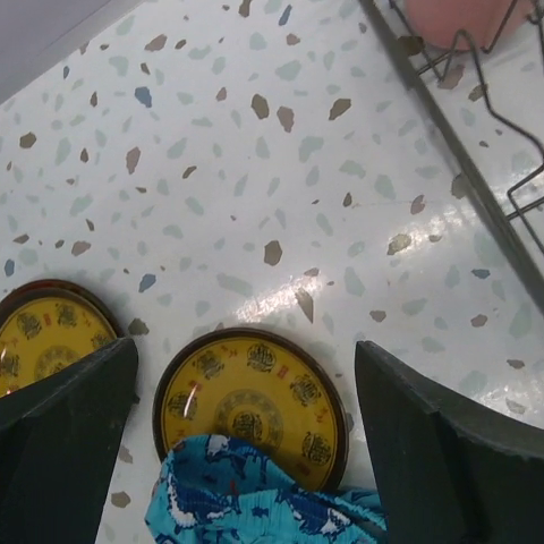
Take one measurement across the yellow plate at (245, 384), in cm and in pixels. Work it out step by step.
True size ≈ 14.2 cm
Edge pixels: (160, 383), (344, 423)
Size in the image = √((344 − 160)² + (423 − 383)²) = 188 px
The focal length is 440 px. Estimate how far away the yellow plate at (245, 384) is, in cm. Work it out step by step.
Distance from the camera = focal length × true size / size in the image = 440 × 14.2 / 188 = 33.2 cm
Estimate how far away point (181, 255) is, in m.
0.356
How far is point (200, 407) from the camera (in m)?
0.347
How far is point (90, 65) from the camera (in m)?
0.381
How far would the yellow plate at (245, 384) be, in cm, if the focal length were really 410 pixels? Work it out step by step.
Distance from the camera = focal length × true size / size in the image = 410 × 14.2 / 188 = 31.0 cm
